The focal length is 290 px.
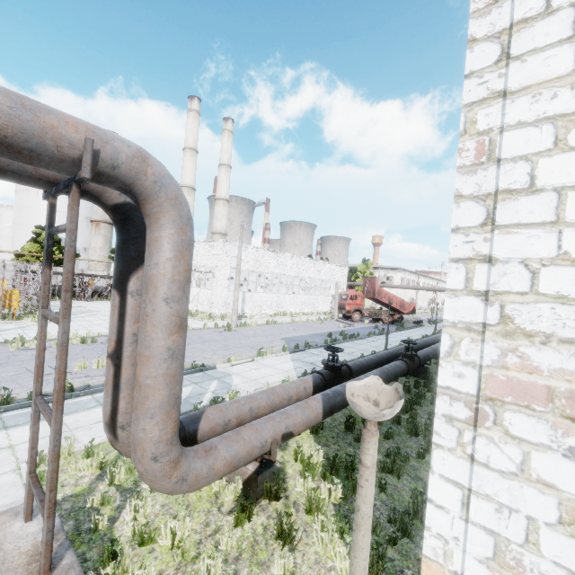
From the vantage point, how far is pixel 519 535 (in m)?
2.04

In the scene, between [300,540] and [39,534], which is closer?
[39,534]

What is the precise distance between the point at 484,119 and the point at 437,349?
14.8 m

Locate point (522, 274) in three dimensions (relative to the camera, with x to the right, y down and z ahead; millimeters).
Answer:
(1713, -95, 2096)

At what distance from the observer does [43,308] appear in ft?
11.9

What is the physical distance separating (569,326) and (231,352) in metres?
14.8

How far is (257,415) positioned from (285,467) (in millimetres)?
1202

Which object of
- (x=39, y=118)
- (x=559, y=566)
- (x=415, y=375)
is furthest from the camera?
(x=415, y=375)

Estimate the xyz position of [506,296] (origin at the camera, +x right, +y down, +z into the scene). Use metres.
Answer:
(1.64, 0.06, 2.15)

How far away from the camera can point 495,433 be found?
7.06 ft

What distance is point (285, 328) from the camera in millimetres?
25875

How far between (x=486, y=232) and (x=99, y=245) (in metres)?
93.9

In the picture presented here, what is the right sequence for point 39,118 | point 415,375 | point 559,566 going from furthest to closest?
point 415,375, point 39,118, point 559,566

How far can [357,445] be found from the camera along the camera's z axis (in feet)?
23.9

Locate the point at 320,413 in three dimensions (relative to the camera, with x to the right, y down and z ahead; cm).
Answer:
(74, 284, 647)

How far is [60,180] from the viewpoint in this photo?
11.6 feet

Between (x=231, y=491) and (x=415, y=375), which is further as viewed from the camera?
(x=415, y=375)

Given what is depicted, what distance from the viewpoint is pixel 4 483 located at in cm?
504

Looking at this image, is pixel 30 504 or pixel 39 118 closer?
pixel 39 118

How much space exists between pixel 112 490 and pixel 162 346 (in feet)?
11.8

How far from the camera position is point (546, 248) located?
6.62 feet

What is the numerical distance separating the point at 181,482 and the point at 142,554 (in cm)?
123

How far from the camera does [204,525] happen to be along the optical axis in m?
4.54
